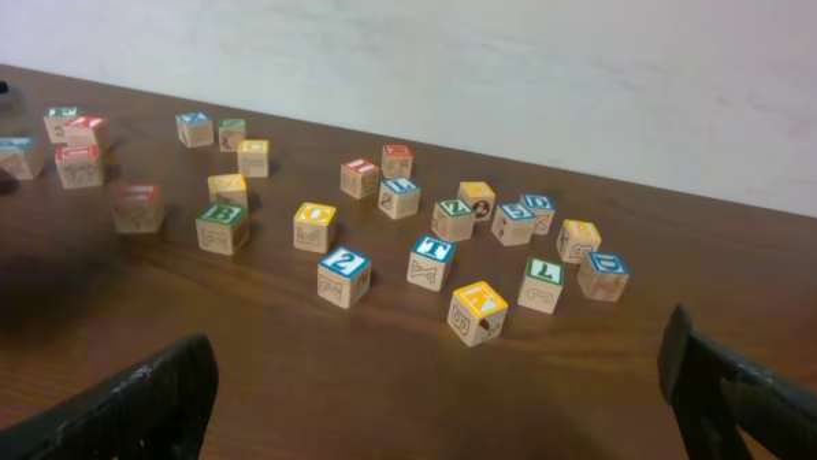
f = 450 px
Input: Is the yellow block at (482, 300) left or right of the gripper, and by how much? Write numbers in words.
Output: Three centimetres right.
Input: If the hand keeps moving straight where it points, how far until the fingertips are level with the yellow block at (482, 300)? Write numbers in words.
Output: Nineteen centimetres.
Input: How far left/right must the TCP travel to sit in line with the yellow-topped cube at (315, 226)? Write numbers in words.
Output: Ten centimetres left.
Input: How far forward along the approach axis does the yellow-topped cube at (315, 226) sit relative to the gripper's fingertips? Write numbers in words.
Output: Twenty-six centimetres.
